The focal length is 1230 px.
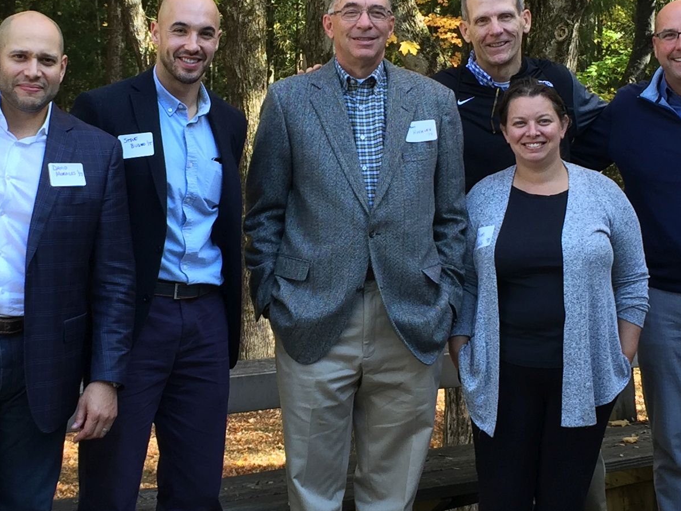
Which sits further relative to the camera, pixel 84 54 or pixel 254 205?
pixel 84 54

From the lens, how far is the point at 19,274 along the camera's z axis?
338 cm

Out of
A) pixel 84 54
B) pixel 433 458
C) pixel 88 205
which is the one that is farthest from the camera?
pixel 84 54

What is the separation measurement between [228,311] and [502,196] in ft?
3.20

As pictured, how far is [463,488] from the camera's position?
4.67m

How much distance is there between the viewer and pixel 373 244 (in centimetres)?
390

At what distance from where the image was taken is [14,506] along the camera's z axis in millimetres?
3477

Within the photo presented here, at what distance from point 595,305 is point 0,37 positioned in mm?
2001

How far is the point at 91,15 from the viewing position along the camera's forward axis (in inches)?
728

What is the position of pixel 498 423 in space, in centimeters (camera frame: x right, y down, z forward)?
(51, 55, 404)

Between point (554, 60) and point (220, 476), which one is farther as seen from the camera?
point (554, 60)

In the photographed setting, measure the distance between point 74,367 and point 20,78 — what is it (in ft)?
2.68

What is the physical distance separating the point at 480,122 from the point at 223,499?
1.64 meters

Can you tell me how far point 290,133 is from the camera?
3935 mm

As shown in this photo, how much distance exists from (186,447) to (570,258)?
134cm

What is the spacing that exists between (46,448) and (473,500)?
6.29ft

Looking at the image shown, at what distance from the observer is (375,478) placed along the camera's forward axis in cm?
407

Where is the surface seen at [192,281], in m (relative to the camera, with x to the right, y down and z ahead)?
(-0.45, 0.08, 3.75)

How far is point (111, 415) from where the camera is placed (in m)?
3.55

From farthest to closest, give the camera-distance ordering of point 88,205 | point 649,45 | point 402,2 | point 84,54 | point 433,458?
point 84,54
point 649,45
point 402,2
point 433,458
point 88,205

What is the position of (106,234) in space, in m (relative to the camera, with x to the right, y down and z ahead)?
(-0.67, -0.06, 3.51)

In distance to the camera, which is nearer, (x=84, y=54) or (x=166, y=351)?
(x=166, y=351)

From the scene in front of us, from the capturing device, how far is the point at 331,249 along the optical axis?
389 cm
